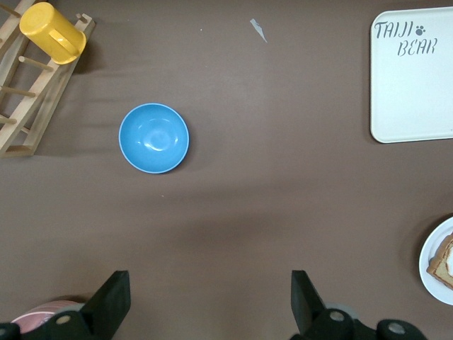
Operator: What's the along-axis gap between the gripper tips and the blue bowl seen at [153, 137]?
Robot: Around 411 millimeters to go.
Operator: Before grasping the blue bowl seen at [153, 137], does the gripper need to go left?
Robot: Yes.
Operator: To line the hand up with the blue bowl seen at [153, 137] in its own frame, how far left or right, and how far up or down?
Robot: Move 146 millimeters left and 100 millimeters up.
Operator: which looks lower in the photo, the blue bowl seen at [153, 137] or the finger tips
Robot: The finger tips are lower in the photo.
